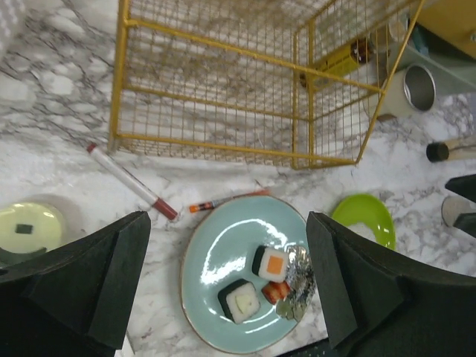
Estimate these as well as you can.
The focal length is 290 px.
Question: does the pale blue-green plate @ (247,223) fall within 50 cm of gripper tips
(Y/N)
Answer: Y

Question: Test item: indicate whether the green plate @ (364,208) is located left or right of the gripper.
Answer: Right

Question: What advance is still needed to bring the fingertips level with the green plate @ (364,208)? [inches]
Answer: About 7.6 in

